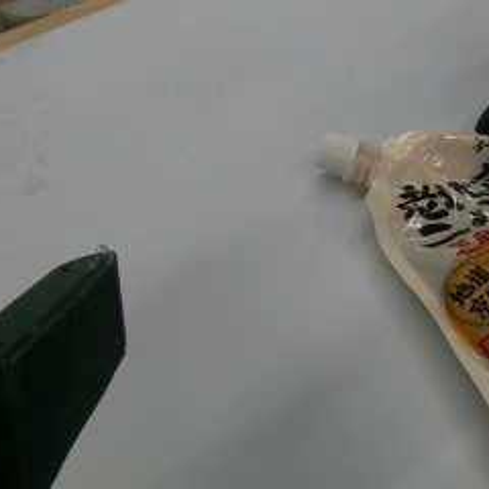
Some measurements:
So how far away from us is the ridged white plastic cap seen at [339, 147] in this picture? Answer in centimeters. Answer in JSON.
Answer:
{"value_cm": 19.5}
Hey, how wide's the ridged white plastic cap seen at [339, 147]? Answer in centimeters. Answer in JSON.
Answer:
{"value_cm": 1.8}
